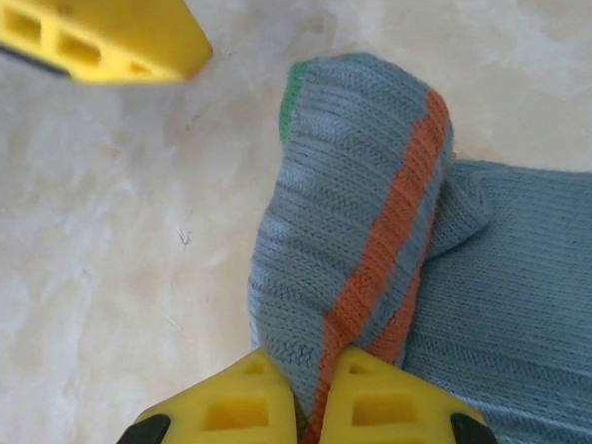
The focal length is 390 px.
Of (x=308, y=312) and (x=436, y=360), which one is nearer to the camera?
(x=308, y=312)

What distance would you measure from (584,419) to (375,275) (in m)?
0.06

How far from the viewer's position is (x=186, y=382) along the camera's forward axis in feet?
0.41

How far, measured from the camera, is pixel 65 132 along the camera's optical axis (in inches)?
7.76

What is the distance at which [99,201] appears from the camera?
0.17 metres

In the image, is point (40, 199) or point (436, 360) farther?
point (40, 199)

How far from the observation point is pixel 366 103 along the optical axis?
8.6cm

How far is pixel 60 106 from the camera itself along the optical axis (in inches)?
8.15

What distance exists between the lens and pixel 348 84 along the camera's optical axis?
3.45 inches

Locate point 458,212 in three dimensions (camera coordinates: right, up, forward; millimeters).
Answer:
(45, 3, 108)

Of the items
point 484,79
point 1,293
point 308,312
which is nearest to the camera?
point 308,312

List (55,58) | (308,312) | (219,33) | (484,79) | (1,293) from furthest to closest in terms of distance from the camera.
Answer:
(219,33), (1,293), (484,79), (55,58), (308,312)

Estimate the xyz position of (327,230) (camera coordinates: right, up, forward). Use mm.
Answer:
(7, -2, 82)

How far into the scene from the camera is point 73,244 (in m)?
0.16

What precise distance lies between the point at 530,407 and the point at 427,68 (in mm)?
116

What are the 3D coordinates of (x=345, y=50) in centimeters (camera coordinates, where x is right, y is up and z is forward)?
(2.0, 7.1, 16.2)

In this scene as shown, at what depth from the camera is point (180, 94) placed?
0.597ft

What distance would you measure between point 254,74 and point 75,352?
0.13 meters

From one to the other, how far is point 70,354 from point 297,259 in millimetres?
111

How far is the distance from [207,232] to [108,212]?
2.01 inches

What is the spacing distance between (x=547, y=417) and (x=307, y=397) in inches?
2.46

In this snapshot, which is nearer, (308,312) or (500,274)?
(308,312)

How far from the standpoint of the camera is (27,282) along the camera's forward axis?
6.40 inches
